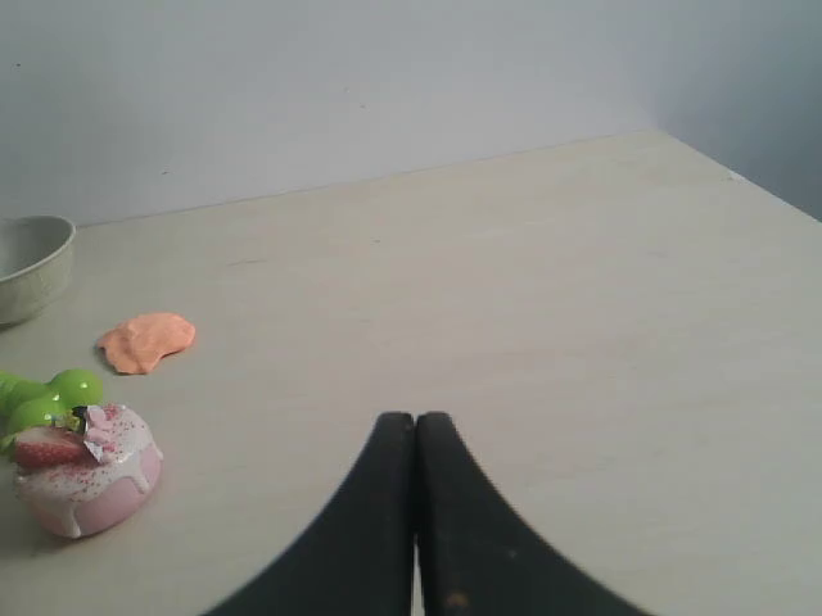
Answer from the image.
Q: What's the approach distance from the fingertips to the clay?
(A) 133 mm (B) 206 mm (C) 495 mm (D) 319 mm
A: D
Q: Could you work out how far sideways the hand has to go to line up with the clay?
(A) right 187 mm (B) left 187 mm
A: B
